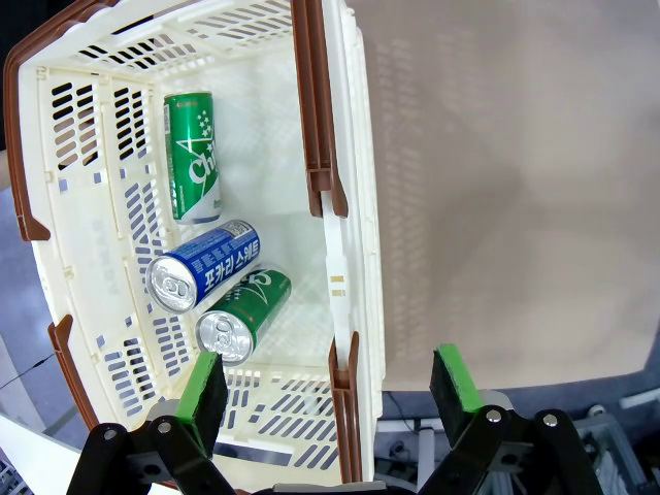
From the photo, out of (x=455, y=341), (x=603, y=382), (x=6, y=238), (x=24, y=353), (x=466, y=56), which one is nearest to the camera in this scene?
(x=466, y=56)

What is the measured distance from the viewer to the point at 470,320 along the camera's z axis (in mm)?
381

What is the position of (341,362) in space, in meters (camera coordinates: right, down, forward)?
(0.007, 0.058, 0.197)

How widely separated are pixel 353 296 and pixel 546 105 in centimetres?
28.0

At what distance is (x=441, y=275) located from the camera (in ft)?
1.225

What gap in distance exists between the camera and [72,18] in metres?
0.163

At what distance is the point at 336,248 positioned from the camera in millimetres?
181

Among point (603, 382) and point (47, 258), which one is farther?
point (603, 382)

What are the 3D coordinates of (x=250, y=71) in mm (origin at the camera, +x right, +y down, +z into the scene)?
(-80, -189, 348)

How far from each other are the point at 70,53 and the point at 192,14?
10.5 cm

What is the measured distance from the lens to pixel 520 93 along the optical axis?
303 millimetres

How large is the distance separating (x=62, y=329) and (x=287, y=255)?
23.9cm

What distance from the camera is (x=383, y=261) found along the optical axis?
1.253 ft

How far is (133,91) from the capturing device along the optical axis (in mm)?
339

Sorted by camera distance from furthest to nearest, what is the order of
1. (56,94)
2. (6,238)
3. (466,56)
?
(6,238), (466,56), (56,94)

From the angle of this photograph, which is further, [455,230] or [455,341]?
[455,341]

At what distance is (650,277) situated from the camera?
320mm

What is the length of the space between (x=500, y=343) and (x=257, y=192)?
31.5 centimetres

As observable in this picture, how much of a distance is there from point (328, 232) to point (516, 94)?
262mm

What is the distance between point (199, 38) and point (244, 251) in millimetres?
206

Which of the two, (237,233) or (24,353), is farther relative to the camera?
(24,353)

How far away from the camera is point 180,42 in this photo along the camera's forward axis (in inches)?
10.59

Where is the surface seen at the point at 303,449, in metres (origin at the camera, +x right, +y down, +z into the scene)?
(-0.022, 0.173, 0.304)
